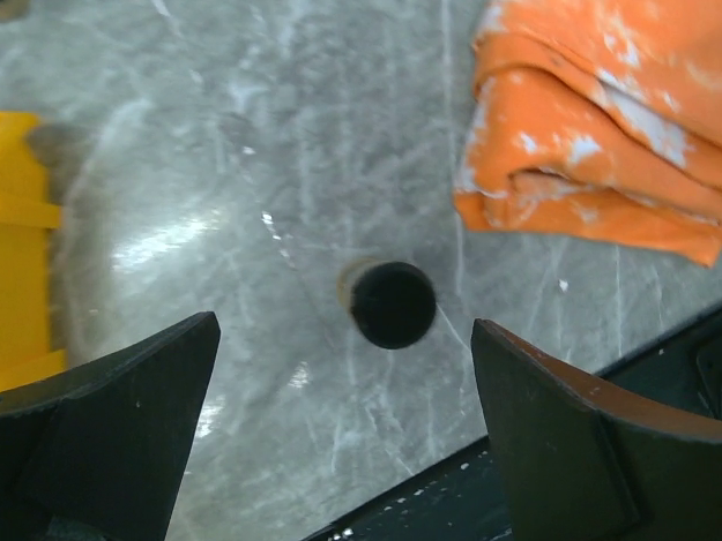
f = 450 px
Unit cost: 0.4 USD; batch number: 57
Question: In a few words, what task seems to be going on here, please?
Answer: Picking up a small upright object

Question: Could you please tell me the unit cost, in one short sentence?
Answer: The unit cost is 0.4 USD.

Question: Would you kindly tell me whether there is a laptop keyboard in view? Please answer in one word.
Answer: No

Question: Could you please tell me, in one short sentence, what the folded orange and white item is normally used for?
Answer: It looks like a cloth or towel, which is normally used for wiping or drying things.

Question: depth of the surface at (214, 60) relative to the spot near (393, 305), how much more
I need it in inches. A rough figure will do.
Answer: The surface at (214, 60) is farther by 3 in.

